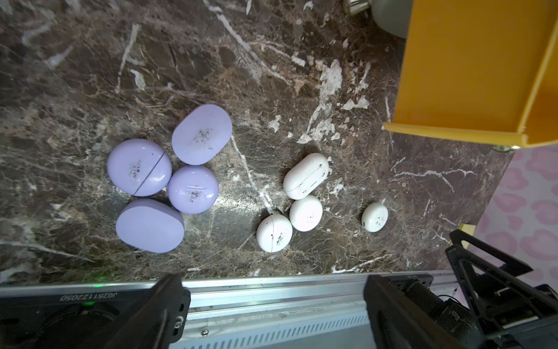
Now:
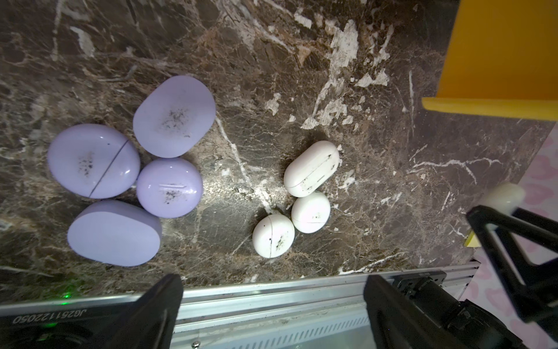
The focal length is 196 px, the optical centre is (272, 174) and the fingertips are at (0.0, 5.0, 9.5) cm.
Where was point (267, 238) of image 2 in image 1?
[269, 234]
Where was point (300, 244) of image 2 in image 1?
[297, 242]
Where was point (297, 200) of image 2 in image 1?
[294, 202]
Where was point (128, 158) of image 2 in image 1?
[164, 165]
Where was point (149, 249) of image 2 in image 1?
[175, 240]
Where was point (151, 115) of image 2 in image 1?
[186, 133]
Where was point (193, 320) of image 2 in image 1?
[203, 309]
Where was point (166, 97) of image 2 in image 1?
[197, 120]
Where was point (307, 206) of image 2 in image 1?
[302, 207]
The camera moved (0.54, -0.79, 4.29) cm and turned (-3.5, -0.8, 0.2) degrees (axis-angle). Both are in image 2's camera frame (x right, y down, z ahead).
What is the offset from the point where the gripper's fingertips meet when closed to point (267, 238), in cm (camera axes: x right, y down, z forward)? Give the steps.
Match in image 1: (269, 234)
Lens distortion: small
With the camera's turn undone = (269, 234) rotated by (3.5, 0.8, -0.2) degrees = (272, 221)
Parallax in y = 221 − 238 = -17 px
Pixels from centre = 221 − 174 = 47 px
Depth = (focal length × move down − pixels from centre × move ahead) ÷ parallax = (196 × (-0.79) − 47 × 4.29) ÷ (-17) = (-154.84 − 201.63) ÷ (-17) = -356.47 ÷ (-17) = 21.0 cm
Right of the camera ≈ -0.5 cm
Down from the camera ≈ 6.5 cm
Offset = (right, down, depth) − fingertips = (-0.5, 6.5, 21.0) − (0.0, 5.0, 9.5) = (-0.5, 1.5, 11.5) cm
Would closing now pinch that exact spot? no
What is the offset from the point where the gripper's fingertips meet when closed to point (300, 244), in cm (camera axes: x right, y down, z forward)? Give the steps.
Match in image 1: (297, 242)
Lens distortion: small
With the camera's turn undone = (297, 242) rotated by (3.5, 0.8, -0.2) degrees = (299, 229)
Parallax in y = 229 − 244 = -15 px
Pixels from centre = 229 − 174 = 55 px
Depth = (focal length × move down − pixels from centre × move ahead) ÷ parallax = (196 × (-0.79) − 55 × 4.29) ÷ (-15) = (-154.84 − 235.95) ÷ (-15) = -390.79 ÷ (-15) = 26.1 cm
Right of the camera ≈ 3.7 cm
Down from the camera ≈ 8.8 cm
Offset = (right, down, depth) − fingertips = (3.7, 8.8, 26.1) − (0.0, 5.0, 9.5) = (3.7, 3.8, 16.6) cm
Would closing now pinch that exact spot? no
